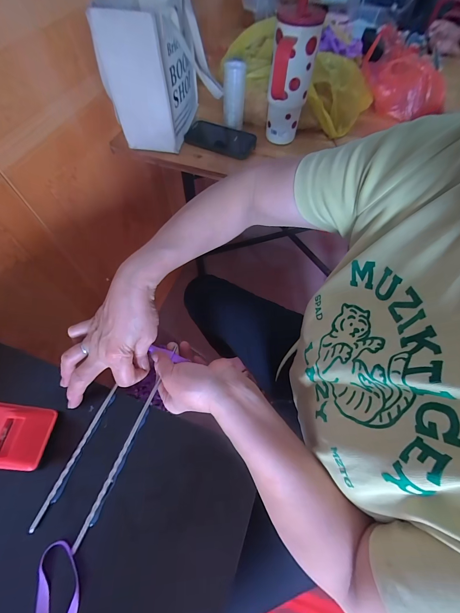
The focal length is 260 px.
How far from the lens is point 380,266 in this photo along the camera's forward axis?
0.778ft

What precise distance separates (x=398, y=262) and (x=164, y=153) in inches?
22.73

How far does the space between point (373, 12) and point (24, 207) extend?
7.473 feet

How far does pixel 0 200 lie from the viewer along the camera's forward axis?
44.0 centimetres

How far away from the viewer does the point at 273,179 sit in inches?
12.56

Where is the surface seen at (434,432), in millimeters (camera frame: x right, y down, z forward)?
(130, 80, 171)

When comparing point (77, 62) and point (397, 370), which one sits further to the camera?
point (77, 62)

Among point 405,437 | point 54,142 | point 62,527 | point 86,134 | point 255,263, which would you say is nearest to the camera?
point 405,437

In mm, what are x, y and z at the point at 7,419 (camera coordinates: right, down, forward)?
(-215, 109, 260)

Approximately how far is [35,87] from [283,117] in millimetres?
492

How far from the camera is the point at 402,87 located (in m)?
0.64

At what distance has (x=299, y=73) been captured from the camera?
1.658 ft

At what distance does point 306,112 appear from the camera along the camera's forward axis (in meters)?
0.62

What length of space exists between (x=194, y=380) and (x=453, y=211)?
0.26 metres

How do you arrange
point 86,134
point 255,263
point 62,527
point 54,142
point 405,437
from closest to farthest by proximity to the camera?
point 405,437 < point 62,527 < point 54,142 < point 86,134 < point 255,263

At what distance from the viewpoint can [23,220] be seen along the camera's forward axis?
0.49 m

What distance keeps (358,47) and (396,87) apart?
1.038 feet

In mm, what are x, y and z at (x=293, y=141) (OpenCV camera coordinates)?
(154, -404, 633)

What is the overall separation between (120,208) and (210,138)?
298 millimetres

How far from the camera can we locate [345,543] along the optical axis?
0.769 ft

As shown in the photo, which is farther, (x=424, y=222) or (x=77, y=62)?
(x=77, y=62)

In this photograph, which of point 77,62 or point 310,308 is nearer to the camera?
point 310,308

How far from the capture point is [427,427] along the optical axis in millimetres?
175
